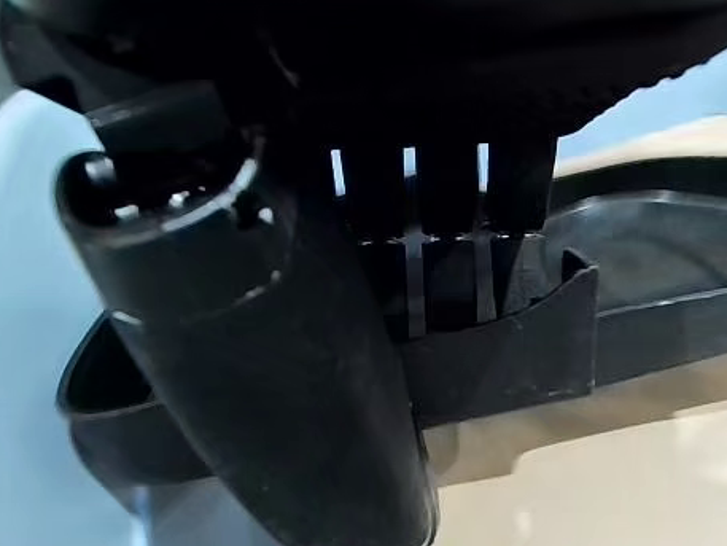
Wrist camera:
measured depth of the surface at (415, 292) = 8.9 centimetres.
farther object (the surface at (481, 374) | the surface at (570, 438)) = The surface at (570, 438).
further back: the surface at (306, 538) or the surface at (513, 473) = The surface at (513, 473).
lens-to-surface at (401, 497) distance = 7.4 centimetres.
